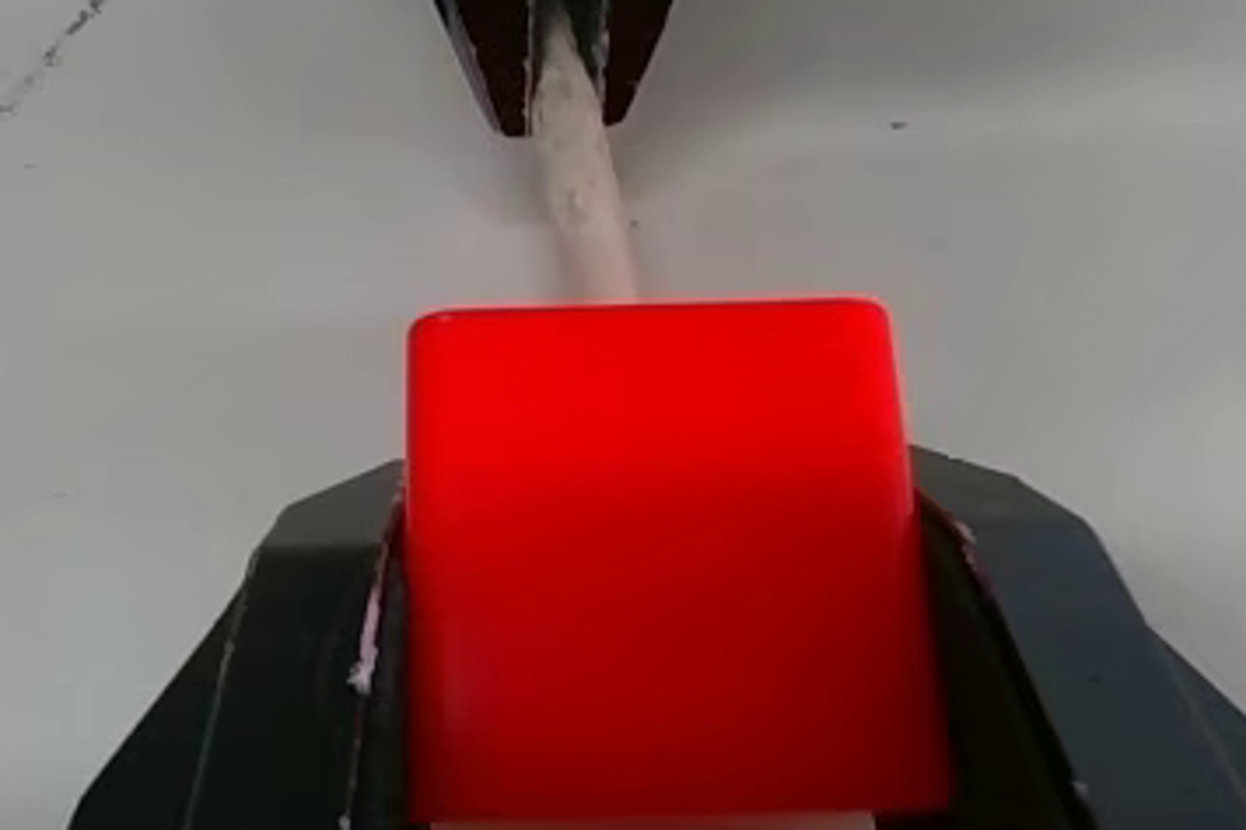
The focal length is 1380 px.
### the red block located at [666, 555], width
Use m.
Approximately 0.028 metres.

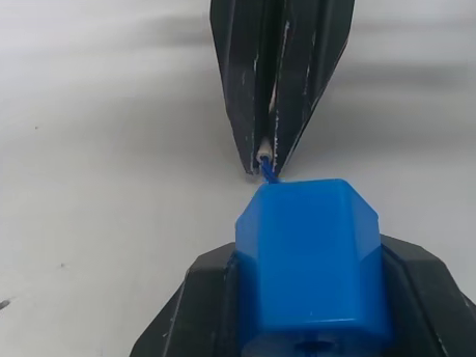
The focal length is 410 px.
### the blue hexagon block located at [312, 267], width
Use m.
Approximately 0.028 metres.

